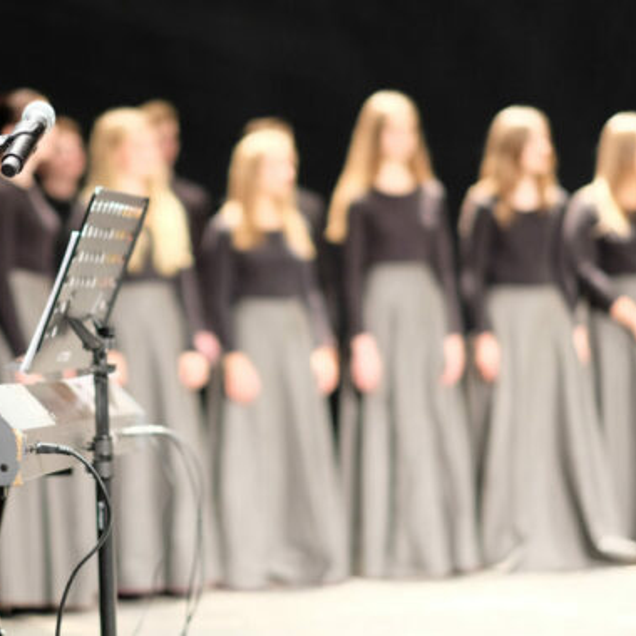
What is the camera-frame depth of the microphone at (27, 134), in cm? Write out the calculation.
Edges: (49, 102), (0, 172)
True size parallel to the image plane ~ 15.3 cm
Apparent size = sqrt((49 - 0)**2 + (172 - 102)**2) = 85 px
Focal length ~ 2990 px
Depth = focal length * true size / apparent size = 2990 * 15.3 / 85 = 538.2 cm
